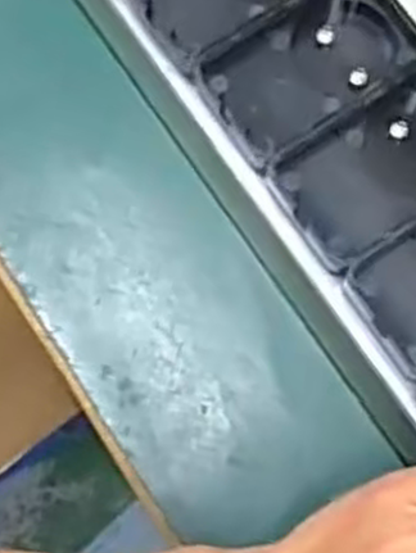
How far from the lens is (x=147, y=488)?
1.185ft

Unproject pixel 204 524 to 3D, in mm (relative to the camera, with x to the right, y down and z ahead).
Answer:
(-1, 93, 358)

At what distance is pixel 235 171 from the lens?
12.62 inches

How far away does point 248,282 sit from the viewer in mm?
374

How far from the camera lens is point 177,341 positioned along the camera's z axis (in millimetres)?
369

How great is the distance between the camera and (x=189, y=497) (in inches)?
14.19

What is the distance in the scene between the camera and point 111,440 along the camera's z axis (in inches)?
14.33

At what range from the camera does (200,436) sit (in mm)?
364

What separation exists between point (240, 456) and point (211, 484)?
0.01m

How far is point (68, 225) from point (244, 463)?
0.397ft

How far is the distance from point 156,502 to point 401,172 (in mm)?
153

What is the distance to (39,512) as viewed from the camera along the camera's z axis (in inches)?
42.26

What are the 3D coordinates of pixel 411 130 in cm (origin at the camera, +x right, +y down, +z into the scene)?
(7.0, -5.0, 32.4)

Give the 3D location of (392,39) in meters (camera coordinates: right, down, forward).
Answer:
(0.064, -0.082, 0.324)

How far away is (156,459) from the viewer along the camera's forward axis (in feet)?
1.19
